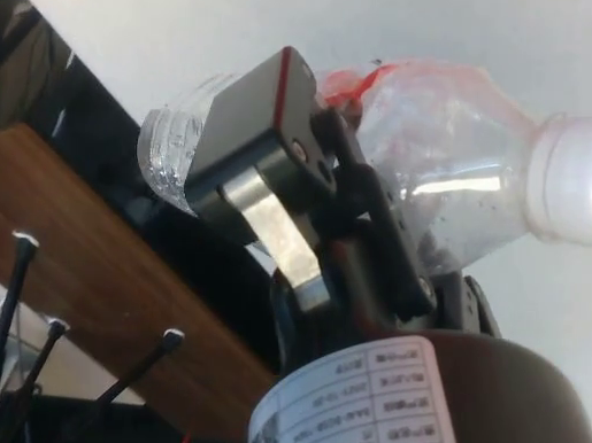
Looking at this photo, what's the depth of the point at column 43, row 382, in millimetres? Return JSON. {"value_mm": 1598}
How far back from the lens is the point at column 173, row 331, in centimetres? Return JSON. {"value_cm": 105.5}
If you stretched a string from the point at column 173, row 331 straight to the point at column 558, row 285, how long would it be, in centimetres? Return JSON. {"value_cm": 61.1}
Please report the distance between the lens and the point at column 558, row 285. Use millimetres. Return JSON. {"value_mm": 621}
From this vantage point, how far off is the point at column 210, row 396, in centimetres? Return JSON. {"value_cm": 121.9}
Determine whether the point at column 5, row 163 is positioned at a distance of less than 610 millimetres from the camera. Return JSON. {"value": false}
